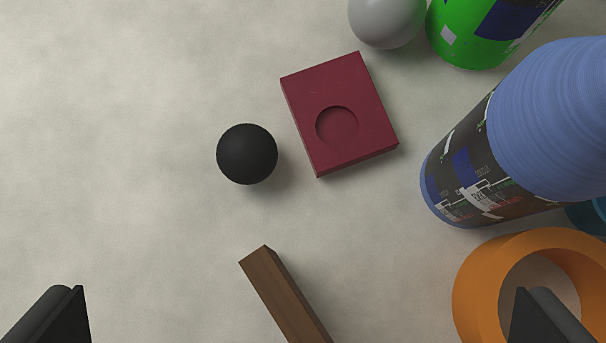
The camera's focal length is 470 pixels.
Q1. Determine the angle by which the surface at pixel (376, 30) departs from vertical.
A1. 26 degrees

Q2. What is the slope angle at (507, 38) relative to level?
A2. 90 degrees

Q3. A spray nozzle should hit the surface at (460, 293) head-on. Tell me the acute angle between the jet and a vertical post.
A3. 90 degrees

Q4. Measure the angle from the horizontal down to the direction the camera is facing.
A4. 78 degrees

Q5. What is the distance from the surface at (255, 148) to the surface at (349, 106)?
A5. 3 inches

